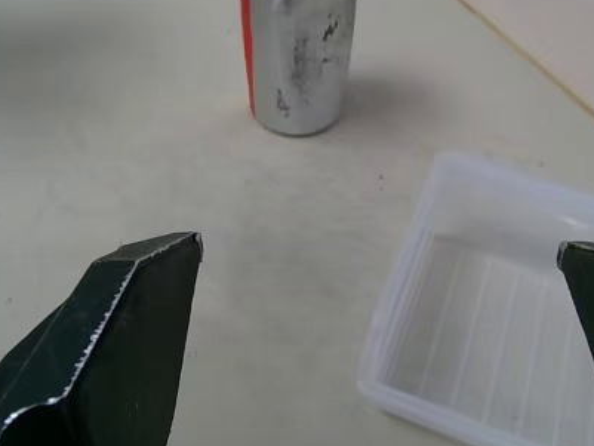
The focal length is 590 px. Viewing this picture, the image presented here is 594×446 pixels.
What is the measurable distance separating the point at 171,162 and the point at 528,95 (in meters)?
0.205

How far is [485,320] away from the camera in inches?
9.50

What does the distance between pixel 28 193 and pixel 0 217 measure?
16mm

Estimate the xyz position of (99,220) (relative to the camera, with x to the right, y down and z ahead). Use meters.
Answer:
(-0.088, -0.001, 0.267)

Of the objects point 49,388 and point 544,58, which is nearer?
point 49,388

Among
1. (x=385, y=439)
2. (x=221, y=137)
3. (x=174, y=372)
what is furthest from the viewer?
(x=221, y=137)

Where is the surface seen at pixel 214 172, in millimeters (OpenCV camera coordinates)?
(-40, -25, 288)

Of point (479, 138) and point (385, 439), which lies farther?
point (479, 138)

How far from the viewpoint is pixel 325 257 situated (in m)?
0.258

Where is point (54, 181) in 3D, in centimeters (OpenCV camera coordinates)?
(-11.3, -2.0, 28.0)

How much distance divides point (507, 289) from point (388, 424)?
0.084m

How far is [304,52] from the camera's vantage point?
0.878ft

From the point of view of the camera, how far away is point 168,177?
28.5 cm

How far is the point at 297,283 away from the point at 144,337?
174mm

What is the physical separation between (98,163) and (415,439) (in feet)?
0.628

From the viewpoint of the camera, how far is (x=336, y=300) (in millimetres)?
244

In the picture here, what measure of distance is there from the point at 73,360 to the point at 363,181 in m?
0.233

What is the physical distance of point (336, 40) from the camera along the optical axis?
0.893 ft

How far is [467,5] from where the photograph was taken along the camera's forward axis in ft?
1.269

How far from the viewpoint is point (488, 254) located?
10.30 inches

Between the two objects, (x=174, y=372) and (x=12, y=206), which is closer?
(x=174, y=372)

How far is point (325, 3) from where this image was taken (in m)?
0.254

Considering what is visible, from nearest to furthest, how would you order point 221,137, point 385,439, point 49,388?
point 49,388, point 385,439, point 221,137
